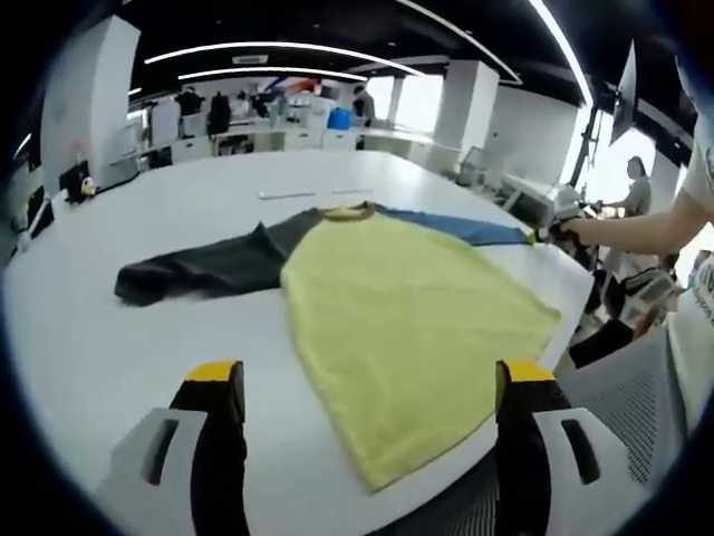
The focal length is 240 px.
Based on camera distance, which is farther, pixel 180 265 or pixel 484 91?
pixel 484 91

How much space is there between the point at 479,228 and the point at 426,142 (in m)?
2.919

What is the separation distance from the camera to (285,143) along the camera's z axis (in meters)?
2.054

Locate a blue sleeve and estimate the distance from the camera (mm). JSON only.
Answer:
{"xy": [459, 228], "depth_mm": 500}

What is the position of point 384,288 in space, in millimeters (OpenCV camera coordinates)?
(22, 31, 305)

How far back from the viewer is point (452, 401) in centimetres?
18.5

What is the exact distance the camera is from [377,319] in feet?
0.856

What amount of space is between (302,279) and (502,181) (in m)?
2.505

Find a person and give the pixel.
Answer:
(635,184)

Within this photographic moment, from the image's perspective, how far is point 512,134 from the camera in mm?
3513

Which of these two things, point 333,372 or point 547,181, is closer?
point 333,372

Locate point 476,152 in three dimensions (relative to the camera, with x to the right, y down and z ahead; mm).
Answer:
(1615, -1653, 2953)

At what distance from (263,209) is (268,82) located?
6.528m

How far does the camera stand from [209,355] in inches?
7.30

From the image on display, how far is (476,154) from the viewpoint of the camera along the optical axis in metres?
2.959

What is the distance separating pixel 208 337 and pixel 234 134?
234.9 centimetres

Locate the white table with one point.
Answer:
[134, 335]

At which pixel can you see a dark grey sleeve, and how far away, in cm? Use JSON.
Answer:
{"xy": [213, 267], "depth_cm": 27.4}

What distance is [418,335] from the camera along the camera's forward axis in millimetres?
249

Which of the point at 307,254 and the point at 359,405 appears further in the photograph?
the point at 307,254

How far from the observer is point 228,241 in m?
0.326
